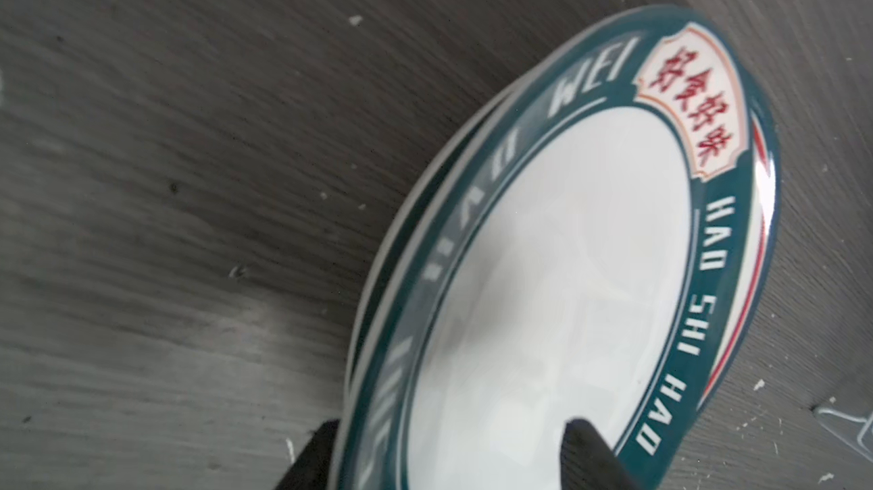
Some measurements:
| claw tip to the lettered plate seen at 573,288 distance (centimeters) | 6.8 |
